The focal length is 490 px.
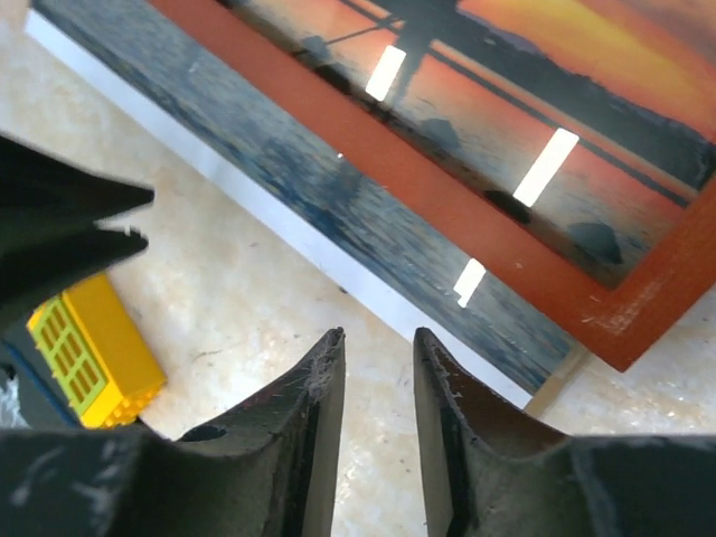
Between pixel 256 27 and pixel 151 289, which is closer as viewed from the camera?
pixel 256 27

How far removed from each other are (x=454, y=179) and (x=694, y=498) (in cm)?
16.5

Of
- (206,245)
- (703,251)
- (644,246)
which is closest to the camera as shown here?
(703,251)

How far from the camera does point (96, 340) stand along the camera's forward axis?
327mm

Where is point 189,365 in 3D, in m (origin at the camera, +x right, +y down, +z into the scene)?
(-0.110, 0.063, 0.324)

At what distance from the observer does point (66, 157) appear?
36.0cm

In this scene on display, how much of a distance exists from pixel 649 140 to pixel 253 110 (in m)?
0.185

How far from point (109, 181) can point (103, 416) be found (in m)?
0.176

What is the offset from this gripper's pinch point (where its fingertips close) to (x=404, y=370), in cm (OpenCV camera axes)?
(1.6, 2.8, 8.4)

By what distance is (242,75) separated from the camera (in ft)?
0.769

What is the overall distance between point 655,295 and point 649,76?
0.242ft

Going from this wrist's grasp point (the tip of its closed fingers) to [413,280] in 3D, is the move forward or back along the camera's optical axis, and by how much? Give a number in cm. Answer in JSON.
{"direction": "forward", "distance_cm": 7.1}

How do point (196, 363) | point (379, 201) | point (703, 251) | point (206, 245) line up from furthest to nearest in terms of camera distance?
point (196, 363) → point (206, 245) → point (379, 201) → point (703, 251)

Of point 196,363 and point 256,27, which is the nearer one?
point 256,27

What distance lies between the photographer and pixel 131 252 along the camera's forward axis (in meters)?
0.262

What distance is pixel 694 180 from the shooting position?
0.154 metres

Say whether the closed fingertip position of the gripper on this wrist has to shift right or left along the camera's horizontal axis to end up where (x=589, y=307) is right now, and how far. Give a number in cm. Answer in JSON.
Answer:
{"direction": "right", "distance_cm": 7.3}

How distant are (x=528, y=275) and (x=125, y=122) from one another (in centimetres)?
26.9

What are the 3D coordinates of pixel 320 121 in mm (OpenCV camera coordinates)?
(-16, -65, 215)

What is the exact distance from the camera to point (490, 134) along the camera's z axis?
0.617 feet

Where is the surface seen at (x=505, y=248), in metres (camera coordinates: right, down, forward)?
(0.055, -0.007, 0.178)

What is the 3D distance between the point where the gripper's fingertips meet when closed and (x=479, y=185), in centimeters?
8.3

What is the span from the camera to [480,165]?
19.2 centimetres

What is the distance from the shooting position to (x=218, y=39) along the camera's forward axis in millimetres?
239

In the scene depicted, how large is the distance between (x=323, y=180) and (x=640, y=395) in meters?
0.165

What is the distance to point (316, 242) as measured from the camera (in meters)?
0.247

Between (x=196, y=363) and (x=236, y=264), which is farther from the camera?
(x=196, y=363)
